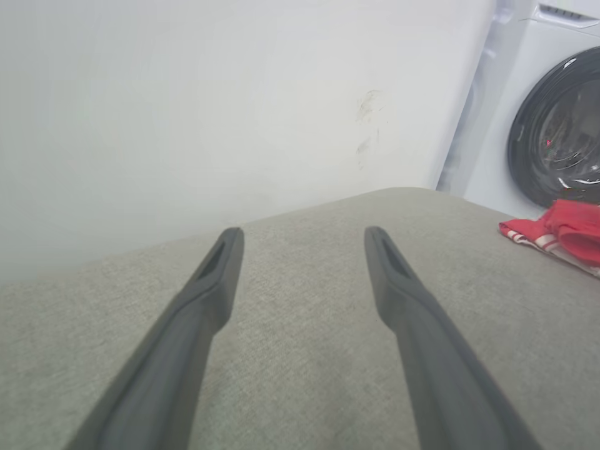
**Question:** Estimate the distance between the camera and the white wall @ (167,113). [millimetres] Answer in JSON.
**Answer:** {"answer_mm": 393}

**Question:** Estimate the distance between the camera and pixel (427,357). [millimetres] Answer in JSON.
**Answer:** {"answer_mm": 65}

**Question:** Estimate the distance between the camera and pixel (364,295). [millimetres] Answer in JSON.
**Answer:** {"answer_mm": 219}

